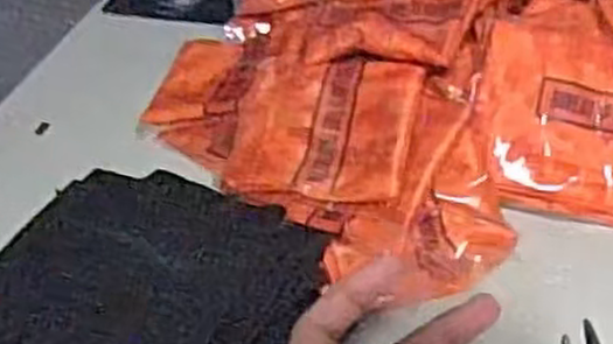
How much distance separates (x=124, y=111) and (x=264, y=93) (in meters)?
0.158

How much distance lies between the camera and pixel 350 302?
39.4 cm

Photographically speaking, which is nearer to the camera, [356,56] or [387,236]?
[387,236]

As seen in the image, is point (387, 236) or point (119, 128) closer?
point (387, 236)

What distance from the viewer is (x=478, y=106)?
625mm

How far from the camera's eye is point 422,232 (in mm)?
594

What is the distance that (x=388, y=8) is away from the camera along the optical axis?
0.674m

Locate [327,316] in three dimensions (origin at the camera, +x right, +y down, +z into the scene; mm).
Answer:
(9, 61, 390)

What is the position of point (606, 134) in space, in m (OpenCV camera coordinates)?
(0.200, -0.025, 0.616)

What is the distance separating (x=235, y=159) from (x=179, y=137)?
77mm

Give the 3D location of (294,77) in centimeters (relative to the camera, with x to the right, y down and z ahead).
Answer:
(-0.8, -6.9, 67.2)

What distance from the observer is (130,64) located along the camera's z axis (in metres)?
0.786

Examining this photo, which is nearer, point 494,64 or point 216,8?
point 494,64

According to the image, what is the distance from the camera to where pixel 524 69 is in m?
0.628

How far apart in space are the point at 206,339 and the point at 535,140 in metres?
0.260

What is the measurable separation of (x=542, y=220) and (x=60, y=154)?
382mm

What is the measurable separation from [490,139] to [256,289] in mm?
191

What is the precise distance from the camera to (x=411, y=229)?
592mm

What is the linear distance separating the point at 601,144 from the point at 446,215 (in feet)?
0.383

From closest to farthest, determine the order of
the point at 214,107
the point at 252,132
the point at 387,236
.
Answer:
the point at 387,236 < the point at 252,132 < the point at 214,107

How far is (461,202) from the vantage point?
1.981 ft

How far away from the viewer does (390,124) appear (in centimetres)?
62.9

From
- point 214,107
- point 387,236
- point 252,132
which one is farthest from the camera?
point 214,107
